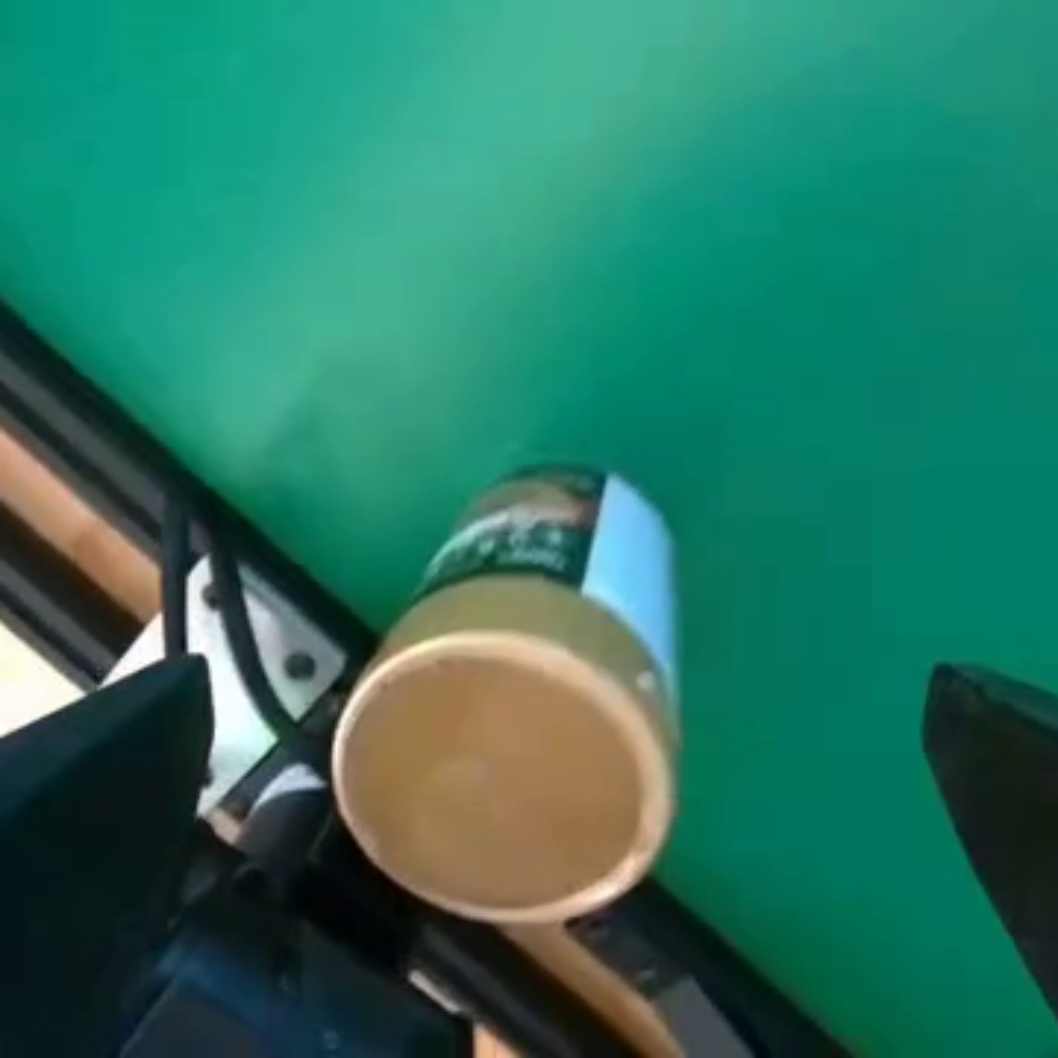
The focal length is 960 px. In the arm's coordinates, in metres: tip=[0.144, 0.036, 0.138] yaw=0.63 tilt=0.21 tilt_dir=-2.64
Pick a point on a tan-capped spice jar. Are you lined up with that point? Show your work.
Tan-capped spice jar: pixel (504, 747)
Spot straight below the gripper: (615, 435)
Gap right in the image ≈ -0.011 m
Gap up in the image ≈ -0.029 m
Image right, in the arm's axes = (cos(yaw), sin(yaw)) = (cos(0.63), sin(0.63)) = (0.808, 0.589)
Image up, in the arm's axes = (-sin(yaw), cos(yaw)) = (-0.589, 0.808)
Move = gap right × image right + gap up × image up = -0.011 × (0.808, 0.589) + (-0.029) × (-0.589, 0.808) = (0.008, -0.030) m
New position = tip + move = (0.144, 0.036) + (0.008, -0.030) = (0.152, 0.006) m
Length of the move = √(0.008² + (-0.030)²) = 0.031 m
Lined up (within 0.02 m)? 0.031 ≥ 0.02, so no
